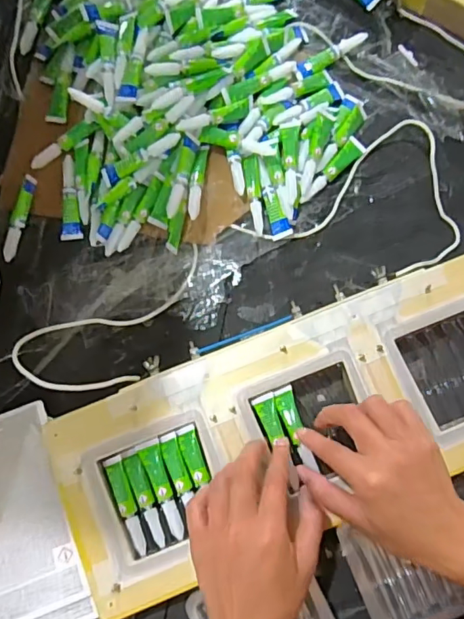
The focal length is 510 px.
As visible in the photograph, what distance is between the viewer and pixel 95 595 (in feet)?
1.34

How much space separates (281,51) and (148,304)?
28.3 centimetres

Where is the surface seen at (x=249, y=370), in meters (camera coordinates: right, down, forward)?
(0.016, 0.053, 0.433)

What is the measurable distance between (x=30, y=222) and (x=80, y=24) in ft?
0.65

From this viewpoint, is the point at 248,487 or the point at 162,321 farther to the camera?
the point at 162,321

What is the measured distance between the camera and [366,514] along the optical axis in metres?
0.35

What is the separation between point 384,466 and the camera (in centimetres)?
34.2

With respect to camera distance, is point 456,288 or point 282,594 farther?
point 456,288

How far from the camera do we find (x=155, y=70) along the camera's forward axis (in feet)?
1.65

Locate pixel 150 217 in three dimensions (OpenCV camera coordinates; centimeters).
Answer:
(-7.5, -8.5, 49.3)

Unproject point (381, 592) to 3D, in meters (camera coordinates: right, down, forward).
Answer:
(0.126, 0.239, 0.411)

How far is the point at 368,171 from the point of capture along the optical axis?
1.647 feet

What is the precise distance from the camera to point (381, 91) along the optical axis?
520 millimetres

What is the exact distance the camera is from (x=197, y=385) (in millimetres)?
432

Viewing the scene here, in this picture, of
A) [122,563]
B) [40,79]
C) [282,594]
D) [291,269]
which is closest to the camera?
[282,594]

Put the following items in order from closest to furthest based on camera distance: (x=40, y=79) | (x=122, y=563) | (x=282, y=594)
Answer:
(x=282, y=594) → (x=122, y=563) → (x=40, y=79)

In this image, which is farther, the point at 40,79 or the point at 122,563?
the point at 40,79

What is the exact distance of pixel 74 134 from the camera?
51.6 cm

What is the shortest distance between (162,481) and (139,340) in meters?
0.13

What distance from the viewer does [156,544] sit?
0.41 meters

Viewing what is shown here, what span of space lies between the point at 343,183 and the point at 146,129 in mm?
194

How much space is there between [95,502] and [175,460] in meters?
0.07

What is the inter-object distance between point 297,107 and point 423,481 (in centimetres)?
36.4
